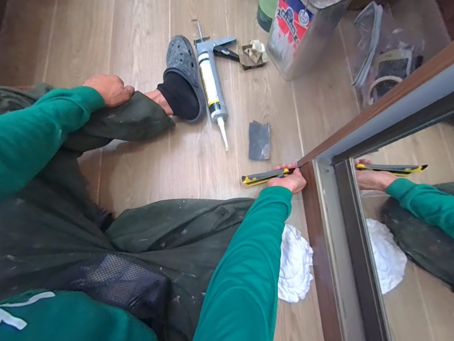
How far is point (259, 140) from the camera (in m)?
0.606
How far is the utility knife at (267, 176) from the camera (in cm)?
52.7
